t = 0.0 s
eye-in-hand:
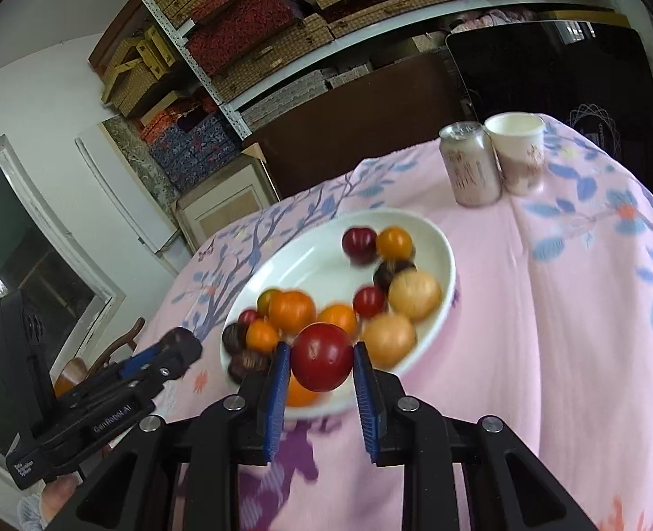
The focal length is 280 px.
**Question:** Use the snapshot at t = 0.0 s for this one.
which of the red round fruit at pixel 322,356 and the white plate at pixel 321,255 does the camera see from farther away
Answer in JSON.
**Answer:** {"estimate": "white plate"}

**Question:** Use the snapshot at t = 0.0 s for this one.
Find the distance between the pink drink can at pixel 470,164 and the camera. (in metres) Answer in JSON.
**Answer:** {"estimate_m": 0.268}

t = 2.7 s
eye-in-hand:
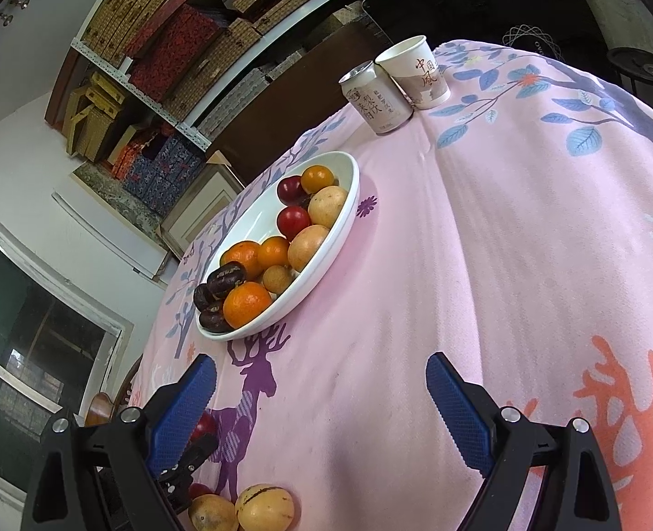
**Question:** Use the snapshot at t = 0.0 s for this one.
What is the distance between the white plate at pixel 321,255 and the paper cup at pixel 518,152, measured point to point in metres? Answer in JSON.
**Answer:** {"estimate_m": 0.273}

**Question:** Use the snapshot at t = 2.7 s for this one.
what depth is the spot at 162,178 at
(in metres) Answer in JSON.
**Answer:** {"estimate_m": 1.331}

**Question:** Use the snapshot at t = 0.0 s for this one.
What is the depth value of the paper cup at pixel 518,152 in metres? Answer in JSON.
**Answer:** {"estimate_m": 0.232}

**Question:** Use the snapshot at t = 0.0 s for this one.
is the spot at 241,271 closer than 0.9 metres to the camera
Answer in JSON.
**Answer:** {"estimate": true}

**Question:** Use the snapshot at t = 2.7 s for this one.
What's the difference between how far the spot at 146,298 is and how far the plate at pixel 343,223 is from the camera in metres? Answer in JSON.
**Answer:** {"estimate_m": 1.079}

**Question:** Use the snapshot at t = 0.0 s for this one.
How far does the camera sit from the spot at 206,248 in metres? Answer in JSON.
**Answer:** {"estimate_m": 0.677}

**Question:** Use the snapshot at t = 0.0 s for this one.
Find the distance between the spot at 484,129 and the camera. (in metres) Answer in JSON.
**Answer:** {"estimate_m": 0.254}

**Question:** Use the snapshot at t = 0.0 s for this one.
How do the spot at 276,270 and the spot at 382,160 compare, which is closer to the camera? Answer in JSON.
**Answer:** {"estimate": "spot at 276,270"}

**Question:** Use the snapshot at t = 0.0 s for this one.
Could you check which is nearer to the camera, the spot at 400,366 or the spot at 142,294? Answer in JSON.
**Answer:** {"estimate": "spot at 400,366"}

